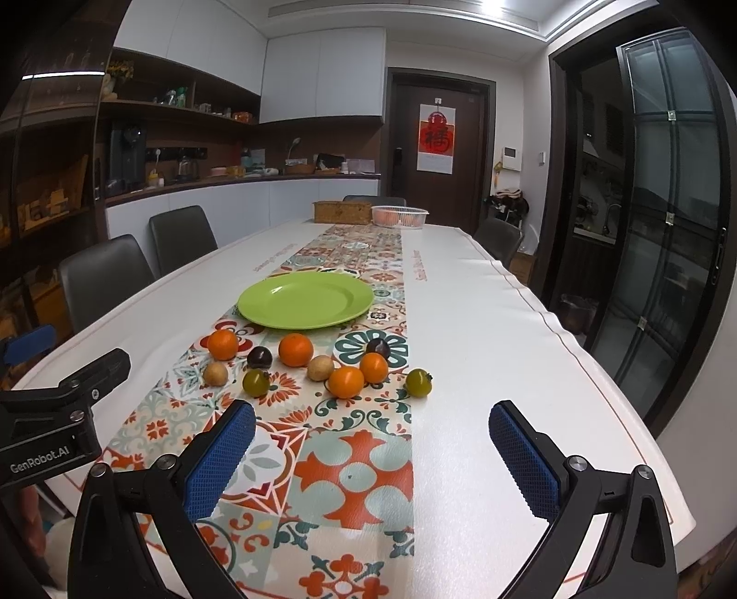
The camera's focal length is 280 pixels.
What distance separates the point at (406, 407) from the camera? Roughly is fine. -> 0.3 m
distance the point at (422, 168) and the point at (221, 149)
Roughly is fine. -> 1.8 m
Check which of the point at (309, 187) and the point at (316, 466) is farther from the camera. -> the point at (309, 187)
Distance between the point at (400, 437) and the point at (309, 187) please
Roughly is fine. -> 2.2 m
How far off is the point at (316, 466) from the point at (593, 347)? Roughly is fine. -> 1.6 m
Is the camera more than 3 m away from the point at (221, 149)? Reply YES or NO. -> NO
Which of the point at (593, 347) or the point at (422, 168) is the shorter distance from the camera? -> the point at (593, 347)
